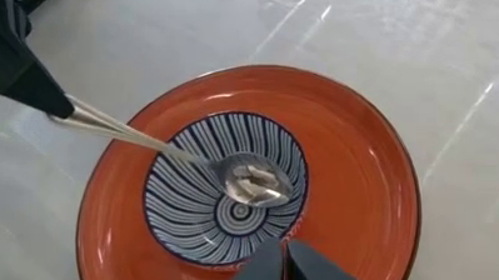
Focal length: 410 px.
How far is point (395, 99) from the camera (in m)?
0.369
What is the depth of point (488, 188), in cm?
31.3
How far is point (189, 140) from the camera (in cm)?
32.0
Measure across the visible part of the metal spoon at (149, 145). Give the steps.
Actual span ≈ 15.9 cm
Edge pixels: (68, 118), (290, 192)
Span in the image = √((290 - 68)² + (192 - 118)²) = 234 px
